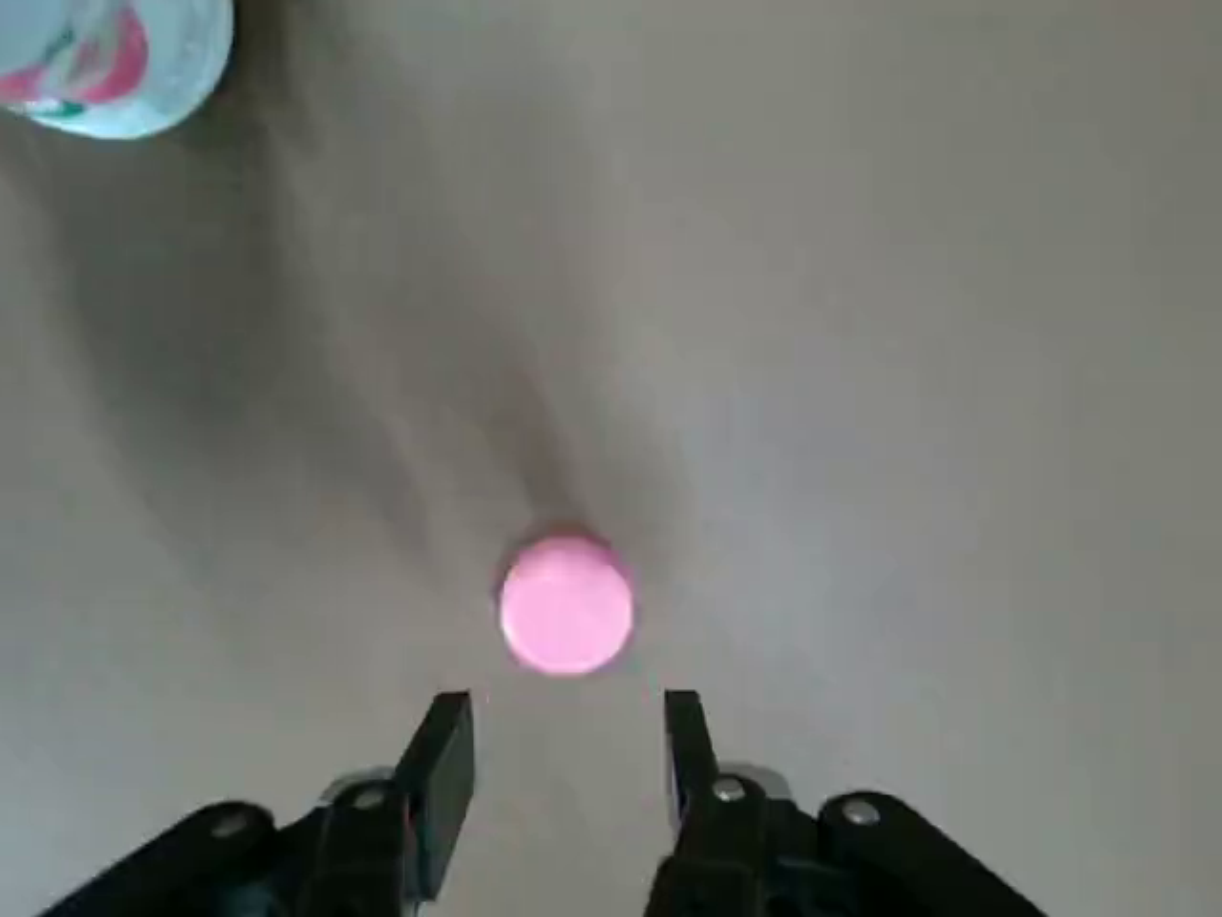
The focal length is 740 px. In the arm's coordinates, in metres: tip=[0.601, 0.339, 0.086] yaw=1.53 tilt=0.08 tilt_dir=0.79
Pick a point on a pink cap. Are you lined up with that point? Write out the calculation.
Pink cap: pixel (566, 591)
Where the gripper would land: (572, 628)
Gap right in the picture ≈ -0.001 m
Gap up in the picture ≈ 0.010 m
Picture right, in the arm's axes = (cos(yaw), sin(yaw)) = (cos(1.53), sin(1.53)) = (0.041, 0.999)
Picture up, in the arm's axes = (-sin(yaw), cos(yaw)) = (-0.999, 0.041)
Move = gap right * picture right + gap up * picture up = -0.001 * (0.041, 0.999) + 0.010 * (-0.999, 0.041) = (-0.010, -0.001) m
Target = tip + move = (0.601, 0.339) + (-0.010, -0.001) = (0.591, 0.338) m
Distance to move = sqrt((-0.010)^2 + (-0.001)^2) = 0.010 m
Lined up (within 0.02 m)? 0.010 < 0.02, so yes
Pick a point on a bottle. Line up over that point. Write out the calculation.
Bottle: pixel (96, 67)
Where the gripper would land: (572, 628)
Gap right in the picture ≈ -0.101 m
Gap up in the picture ≈ 0.138 m
Picture right, in the arm's axes = (cos(yaw), sin(yaw)) = (cos(1.53), sin(1.53)) = (0.041, 0.999)
Picture up, in the arm's axes = (-sin(yaw), cos(yaw)) = (-0.999, 0.041)
Move = gap right * picture right + gap up * picture up = -0.101 * (0.041, 0.999) + 0.138 * (-0.999, 0.041) = (-0.142, -0.095) m
Target = tip + move = (0.601, 0.339) + (-0.142, -0.095) = (0.459, 0.244) m
Distance to move = sqrt((-0.142)^2 + (-0.095)^2) = 0.171 m
Lined up before the move (within 0.02 m)? 0.171 >= 0.02, so no
